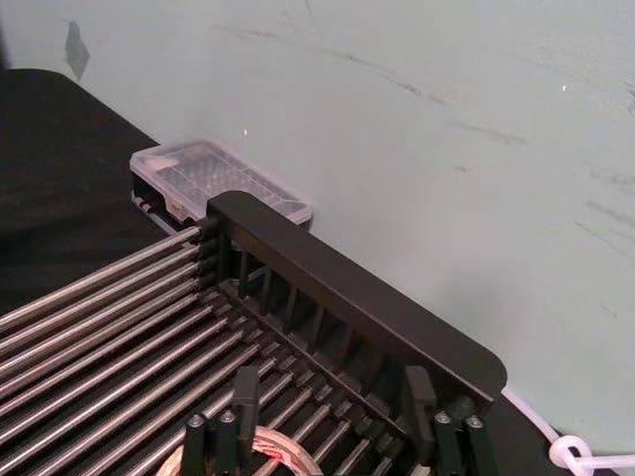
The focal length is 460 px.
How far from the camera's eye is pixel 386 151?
33.2 cm

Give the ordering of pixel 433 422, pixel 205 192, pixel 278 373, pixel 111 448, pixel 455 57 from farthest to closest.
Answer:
pixel 205 192 → pixel 278 373 → pixel 455 57 → pixel 111 448 → pixel 433 422

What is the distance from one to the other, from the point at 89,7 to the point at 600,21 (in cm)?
56.7

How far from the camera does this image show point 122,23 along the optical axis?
52.1 cm

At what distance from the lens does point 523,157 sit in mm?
266

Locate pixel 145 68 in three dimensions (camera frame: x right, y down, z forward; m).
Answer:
(-0.196, -0.193, 0.519)

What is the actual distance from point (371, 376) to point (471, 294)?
0.100 m

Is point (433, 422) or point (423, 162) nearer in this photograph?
point (433, 422)

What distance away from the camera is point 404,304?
263 mm

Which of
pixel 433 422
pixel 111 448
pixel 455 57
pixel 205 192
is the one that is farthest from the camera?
pixel 205 192

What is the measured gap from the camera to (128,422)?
0.859 feet

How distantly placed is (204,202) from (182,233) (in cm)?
9.2

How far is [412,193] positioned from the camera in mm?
329

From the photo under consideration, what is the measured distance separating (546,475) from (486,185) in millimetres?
190

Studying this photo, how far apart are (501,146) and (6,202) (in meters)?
0.420

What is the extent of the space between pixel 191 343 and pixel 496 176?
0.225 metres

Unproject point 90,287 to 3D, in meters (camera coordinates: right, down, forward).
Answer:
(-0.129, 0.028, 0.257)

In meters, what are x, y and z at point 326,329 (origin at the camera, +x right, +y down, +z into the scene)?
(0.006, 0.061, 0.299)

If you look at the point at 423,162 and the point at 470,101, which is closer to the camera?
the point at 470,101

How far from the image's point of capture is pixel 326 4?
1.063ft

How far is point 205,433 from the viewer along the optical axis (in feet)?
0.489

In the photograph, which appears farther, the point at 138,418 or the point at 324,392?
the point at 324,392

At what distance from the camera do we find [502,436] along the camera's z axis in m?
0.304
